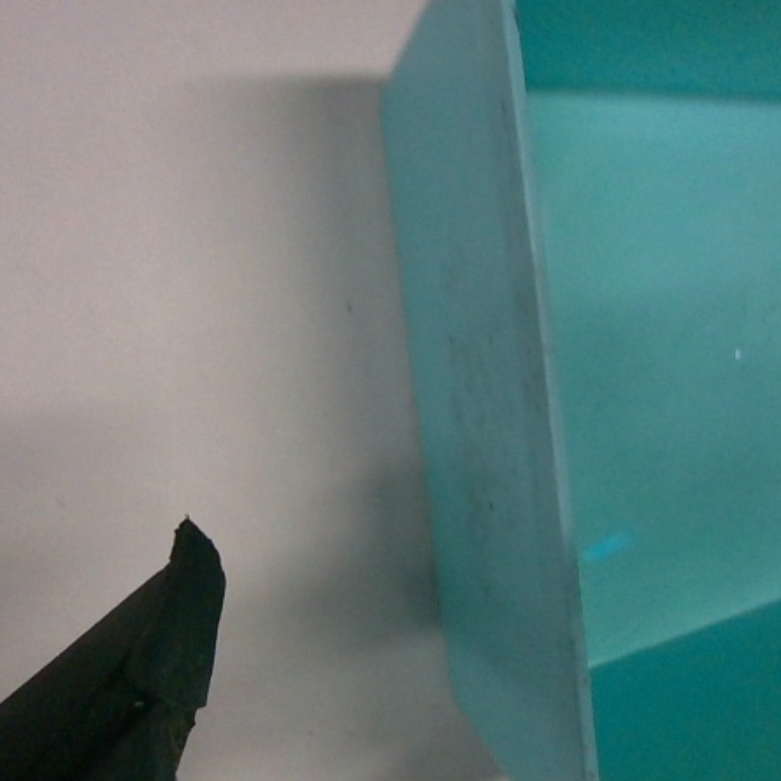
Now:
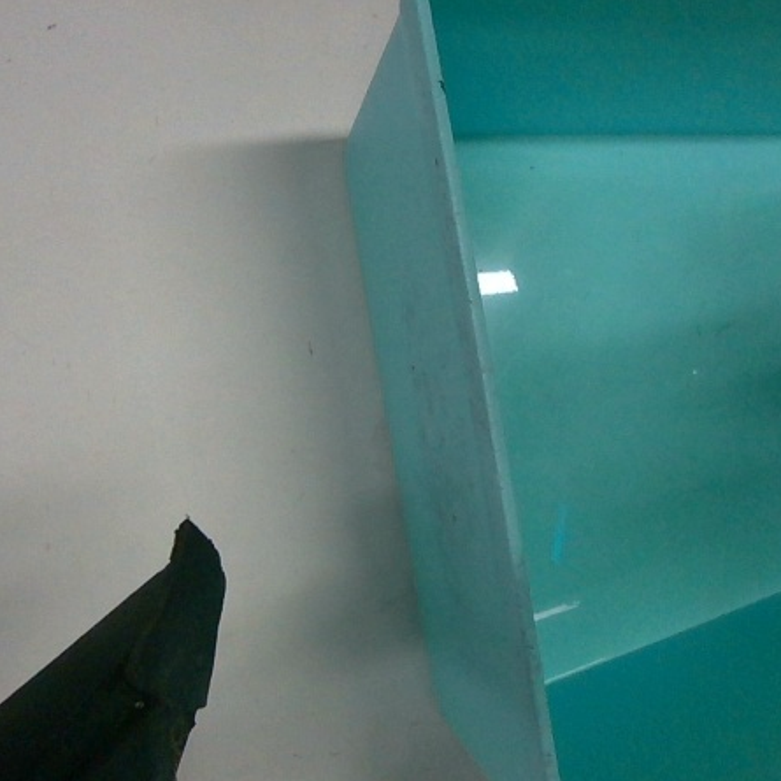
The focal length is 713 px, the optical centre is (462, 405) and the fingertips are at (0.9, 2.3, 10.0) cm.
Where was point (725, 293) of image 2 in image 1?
[777, 272]
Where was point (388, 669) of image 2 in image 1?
[403, 654]
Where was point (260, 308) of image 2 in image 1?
[283, 259]
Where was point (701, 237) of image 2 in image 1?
[756, 210]
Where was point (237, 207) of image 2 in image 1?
[261, 149]
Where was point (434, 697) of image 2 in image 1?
[450, 684]
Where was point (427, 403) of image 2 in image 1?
[466, 378]
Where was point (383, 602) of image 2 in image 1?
[400, 586]
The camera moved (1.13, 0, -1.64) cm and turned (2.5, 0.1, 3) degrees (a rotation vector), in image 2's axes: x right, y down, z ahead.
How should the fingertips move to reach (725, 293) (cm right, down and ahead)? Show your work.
Same point in image 1: (777, 272)
Lens distortion: small
With the camera's turn undone = (777, 272) rotated by (-2.5, -0.1, -3) degrees = (767, 288)
Disparity in x = 767 - 725 = 42 px
Pixels from centre = 767 - 462 = 305 px
Depth = (focal length · move right - pixels from centre · move ahead) / disparity = (713 · 1.13 - 305 · (-1.64)) / 42 = (805.69 - (-500.2)) / 42 = 1305.89 / 42 = 31.1 cm
Right of the camera = (x - centre x) · depth / focal length = (725 - 462) · 31.1 / 713 = 11.5 cm
Down from the camera = (y - centre y) · depth / focal length = (293 - 405) · 31.1 / 713 = -4.9 cm
Offset = (right, down, depth) - fingertips = (11.5, -4.9, 31.1) - (0.9, 2.3, 10.0) = (10.6, -7.2, 21.1) cm
Would closing now pinch that exact spot? no
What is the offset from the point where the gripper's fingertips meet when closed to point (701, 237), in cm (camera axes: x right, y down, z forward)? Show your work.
Same point in image 1: (756, 210)
Lens distortion: small
With the camera's turn undone = (756, 210) rotated by (-2.5, -0.1, -3) degrees = (742, 228)
Disparity in x = 742 - 701 = 41 px
Pixels from centre = 742 - 462 = 280 px
Depth = (focal length · move right - pixels from centre · move ahead) / disparity = (713 · 1.13 - 280 · (-1.64)) / 41 = (805.69 - (-459.2)) / 41 = 1264.89 / 41 = 30.9 cm
Right of the camera = (x - centre x) · depth / focal length = (701 - 462) · 30.9 / 713 = 10.4 cm
Down from the camera = (y - centre y) · depth / focal length = (237 - 405) · 30.9 / 713 = -7.3 cm
Offset = (right, down, depth) - fingertips = (10.4, -7.3, 30.9) - (0.9, 2.3, 10.0) = (9.5, -9.6, 20.9) cm
Would closing now pinch that exact spot? no
